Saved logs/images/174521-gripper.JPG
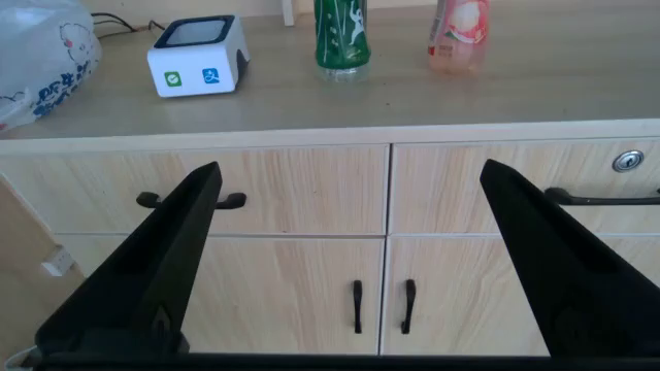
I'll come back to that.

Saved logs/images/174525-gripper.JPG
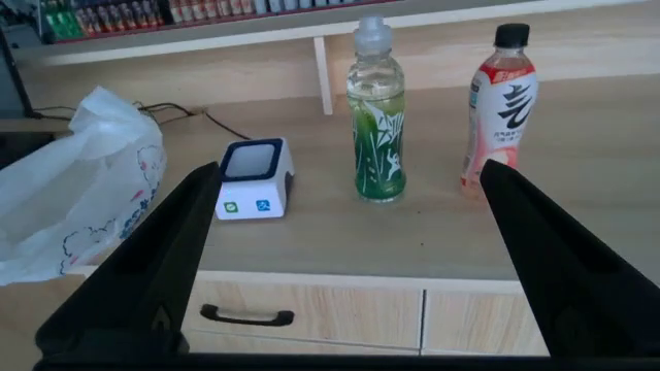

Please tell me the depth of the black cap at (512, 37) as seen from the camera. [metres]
Approximately 0.322m.

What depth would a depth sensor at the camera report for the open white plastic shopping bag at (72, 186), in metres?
I'd say 0.512m.

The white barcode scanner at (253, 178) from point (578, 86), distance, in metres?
It comes to 0.614m.

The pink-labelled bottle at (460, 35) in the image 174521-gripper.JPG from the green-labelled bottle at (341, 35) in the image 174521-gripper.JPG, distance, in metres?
Approximately 0.139m.

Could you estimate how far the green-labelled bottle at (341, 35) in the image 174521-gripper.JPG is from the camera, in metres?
Approximately 0.378m.

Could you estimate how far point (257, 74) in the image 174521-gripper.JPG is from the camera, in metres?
The depth is 0.455m.

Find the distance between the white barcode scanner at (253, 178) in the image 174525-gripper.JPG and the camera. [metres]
That's 0.420m.

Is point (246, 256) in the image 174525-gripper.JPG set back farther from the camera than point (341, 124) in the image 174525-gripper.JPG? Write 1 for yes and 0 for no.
0

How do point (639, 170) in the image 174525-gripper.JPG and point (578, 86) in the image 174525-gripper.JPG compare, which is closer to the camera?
Point (639, 170) in the image 174525-gripper.JPG, I think.

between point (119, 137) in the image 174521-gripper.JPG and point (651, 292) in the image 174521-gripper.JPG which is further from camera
That would be point (119, 137) in the image 174521-gripper.JPG.

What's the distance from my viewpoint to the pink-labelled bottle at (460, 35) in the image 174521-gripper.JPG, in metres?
Approximately 0.388m.

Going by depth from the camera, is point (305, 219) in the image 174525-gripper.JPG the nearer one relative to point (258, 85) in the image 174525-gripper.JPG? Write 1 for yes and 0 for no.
1

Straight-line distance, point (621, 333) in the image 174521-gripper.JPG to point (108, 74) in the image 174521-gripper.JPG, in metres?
Looks like 0.613m.

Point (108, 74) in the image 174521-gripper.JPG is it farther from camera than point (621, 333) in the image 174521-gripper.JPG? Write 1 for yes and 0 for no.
1

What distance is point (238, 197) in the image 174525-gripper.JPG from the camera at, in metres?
Estimated at 0.426m.

